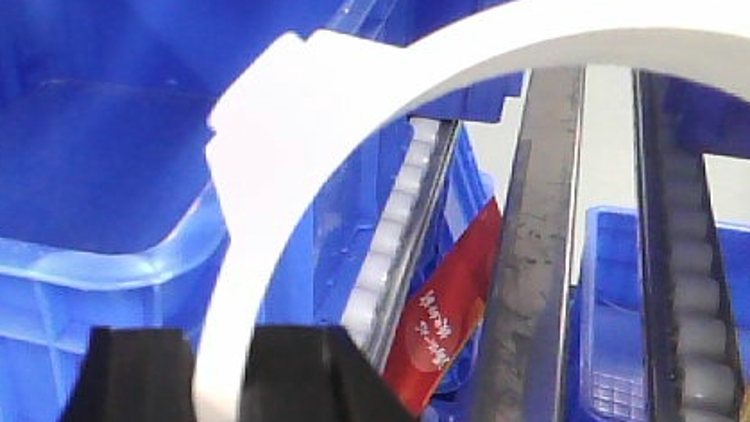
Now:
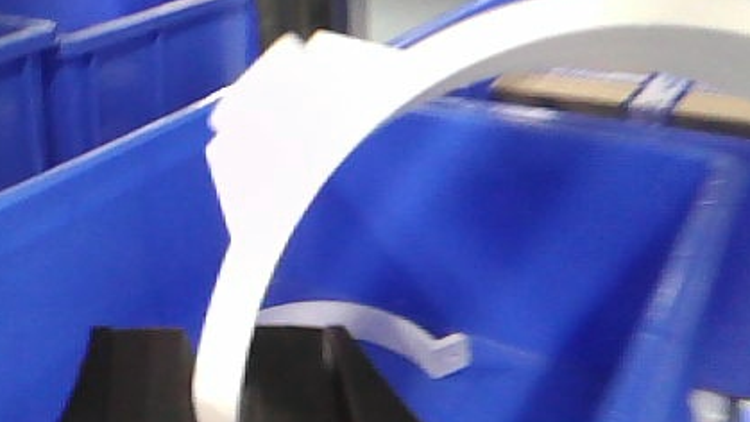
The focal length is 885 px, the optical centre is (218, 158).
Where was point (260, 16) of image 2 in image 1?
out of view
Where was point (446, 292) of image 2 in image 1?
[208, 63]
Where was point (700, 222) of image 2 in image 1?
out of view
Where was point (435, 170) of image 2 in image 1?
out of view
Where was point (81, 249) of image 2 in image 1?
out of view
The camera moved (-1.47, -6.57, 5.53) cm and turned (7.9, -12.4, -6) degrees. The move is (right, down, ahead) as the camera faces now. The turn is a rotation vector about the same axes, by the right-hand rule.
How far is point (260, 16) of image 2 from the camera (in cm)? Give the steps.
In image 1: out of view, so can't triangulate
Depth ≈ 96.6 cm
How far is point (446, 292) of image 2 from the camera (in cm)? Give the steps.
In image 1: (208, 63)
Lens distortion: small
Without the rotation = (208, 63) rotated by (-7.9, 12.4, 6) degrees = (405, 195)
Shift in y = 195 - 292 = -97 px
Pixels from centre = 195 - 158 = 37 px
Depth = (focal length · move down - pixels from centre · move ahead) / shift = (885 · (-6.57) - 37 · 5.53) / (-97) = (-5814.45 - 204.61) / (-97) = -6019.06 / (-97) = 62.1 cm
